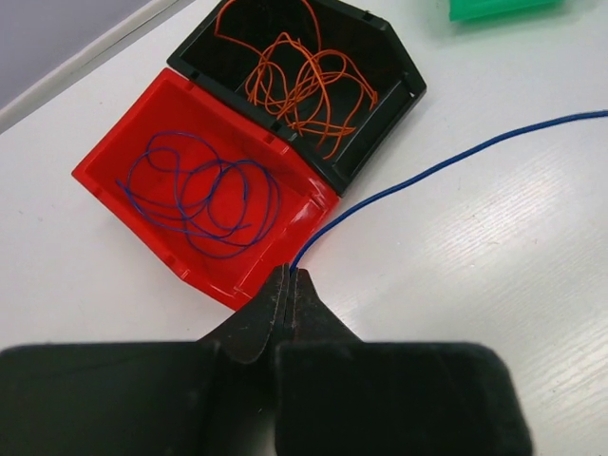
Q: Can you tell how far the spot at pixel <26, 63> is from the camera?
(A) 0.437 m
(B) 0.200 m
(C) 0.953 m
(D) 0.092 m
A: (A) 0.437 m
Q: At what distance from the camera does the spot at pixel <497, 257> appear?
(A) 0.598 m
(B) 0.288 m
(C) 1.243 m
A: (B) 0.288 m
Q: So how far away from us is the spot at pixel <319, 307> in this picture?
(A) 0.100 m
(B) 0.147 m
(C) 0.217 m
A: (A) 0.100 m
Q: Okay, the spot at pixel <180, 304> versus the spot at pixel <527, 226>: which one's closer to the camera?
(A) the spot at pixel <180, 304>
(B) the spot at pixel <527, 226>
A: (B) the spot at pixel <527, 226>
